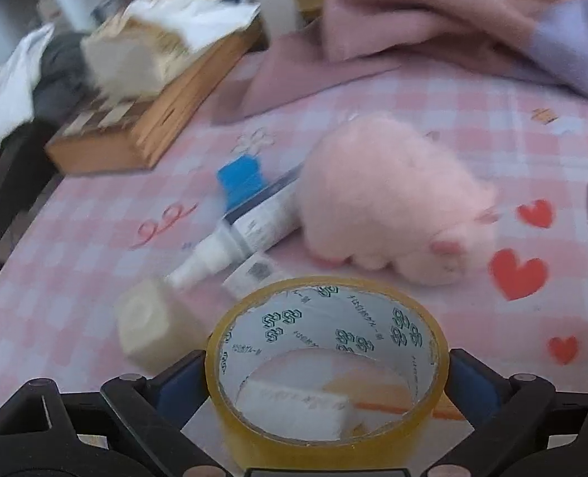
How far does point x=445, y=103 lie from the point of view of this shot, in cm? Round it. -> Approximately 32 cm
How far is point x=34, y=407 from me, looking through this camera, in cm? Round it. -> Approximately 7 cm
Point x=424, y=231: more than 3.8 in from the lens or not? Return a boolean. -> True
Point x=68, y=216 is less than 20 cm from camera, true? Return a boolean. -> False
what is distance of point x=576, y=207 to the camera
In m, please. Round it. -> Approximately 0.22 m
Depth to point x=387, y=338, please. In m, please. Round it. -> Approximately 0.15 m
